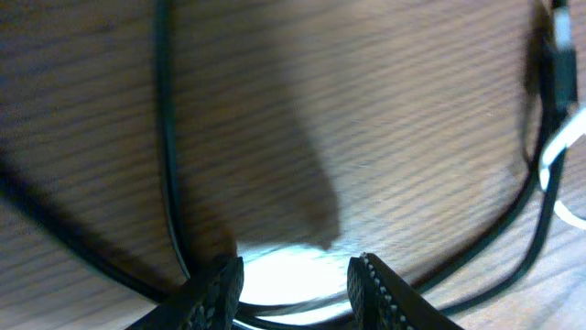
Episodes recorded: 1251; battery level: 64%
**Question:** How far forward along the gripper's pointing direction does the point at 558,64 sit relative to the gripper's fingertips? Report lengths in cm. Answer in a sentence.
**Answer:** The approach-axis offset between the TCP and the point at 558,64 is 5.2 cm.

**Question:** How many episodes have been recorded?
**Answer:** 1251 episodes

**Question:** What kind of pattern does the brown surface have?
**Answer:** It has a streaky, wood-like grain running across it.

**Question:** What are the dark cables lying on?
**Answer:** A brown wood-look surface

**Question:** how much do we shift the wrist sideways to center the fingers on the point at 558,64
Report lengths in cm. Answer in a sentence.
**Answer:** The left/right gap between the gripper fingers and the point at 558,64 measures 10.5 cm right.

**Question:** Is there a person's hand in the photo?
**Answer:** No, there is no hand in view.

